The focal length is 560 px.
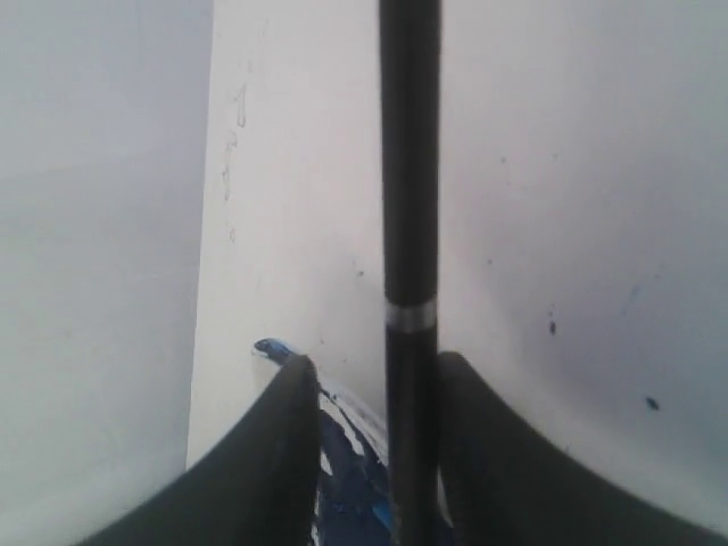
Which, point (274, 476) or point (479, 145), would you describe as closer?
point (274, 476)

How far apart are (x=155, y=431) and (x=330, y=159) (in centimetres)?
58.7

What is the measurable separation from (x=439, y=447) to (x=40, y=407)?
1.746ft

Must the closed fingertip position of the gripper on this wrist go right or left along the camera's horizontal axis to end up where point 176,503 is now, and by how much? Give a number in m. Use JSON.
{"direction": "left", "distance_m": 0.024}

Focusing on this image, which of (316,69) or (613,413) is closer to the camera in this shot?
(613,413)

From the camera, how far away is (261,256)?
0.239 m

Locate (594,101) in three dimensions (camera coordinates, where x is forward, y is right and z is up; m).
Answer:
(0.092, 0.038, 0.024)

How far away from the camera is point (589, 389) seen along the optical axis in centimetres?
10.5

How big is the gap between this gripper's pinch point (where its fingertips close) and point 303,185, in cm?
9.1

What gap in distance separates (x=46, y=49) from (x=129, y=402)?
1.318 ft

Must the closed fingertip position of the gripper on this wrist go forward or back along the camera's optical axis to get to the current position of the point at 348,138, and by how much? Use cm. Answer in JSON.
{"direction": "forward", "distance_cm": 3.8}

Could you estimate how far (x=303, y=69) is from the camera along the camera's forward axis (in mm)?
173

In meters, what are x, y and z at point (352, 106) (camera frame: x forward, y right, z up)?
(0.153, -0.003, 0.039)

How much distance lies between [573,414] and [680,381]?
2.5 centimetres

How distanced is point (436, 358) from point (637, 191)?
47 mm

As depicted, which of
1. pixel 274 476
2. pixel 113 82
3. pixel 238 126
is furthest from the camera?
pixel 113 82

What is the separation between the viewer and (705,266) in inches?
3.25

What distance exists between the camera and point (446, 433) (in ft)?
0.327

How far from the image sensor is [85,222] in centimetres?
38.7

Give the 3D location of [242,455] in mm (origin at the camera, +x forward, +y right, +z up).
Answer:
(81, -17, -30)

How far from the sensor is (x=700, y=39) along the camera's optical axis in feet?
0.251

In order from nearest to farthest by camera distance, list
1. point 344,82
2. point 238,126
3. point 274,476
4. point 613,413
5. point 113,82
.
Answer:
point 274,476 < point 613,413 < point 344,82 < point 238,126 < point 113,82

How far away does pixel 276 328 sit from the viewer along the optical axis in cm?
23.9

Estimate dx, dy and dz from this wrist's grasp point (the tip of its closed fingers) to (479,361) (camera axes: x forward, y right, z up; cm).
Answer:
(1.0, 2.5, 0.7)

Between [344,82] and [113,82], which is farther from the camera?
[113,82]

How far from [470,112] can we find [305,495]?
8.0cm

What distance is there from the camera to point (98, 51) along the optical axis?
0.305 m
